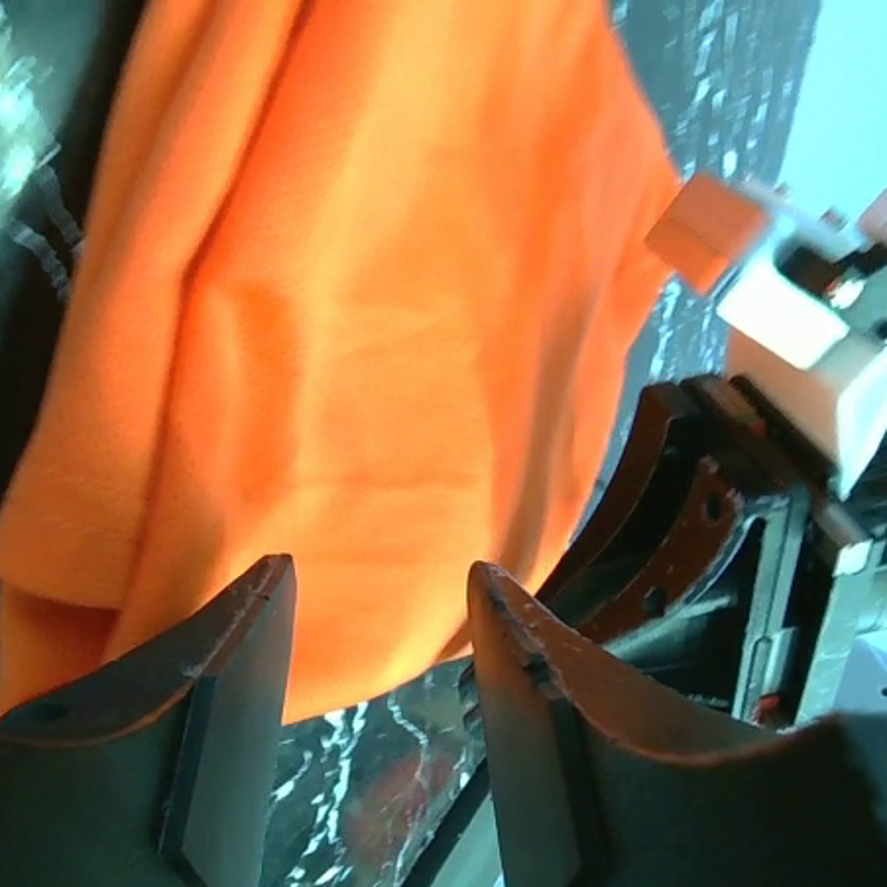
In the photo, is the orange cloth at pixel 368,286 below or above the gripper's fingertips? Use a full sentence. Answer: The orange cloth at pixel 368,286 appears above the gripper's fingertips in the photo.
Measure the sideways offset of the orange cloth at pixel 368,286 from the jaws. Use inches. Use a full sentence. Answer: The left/right gap between the gripper fingers and the orange cloth at pixel 368,286 measures 0.1 in to the left.
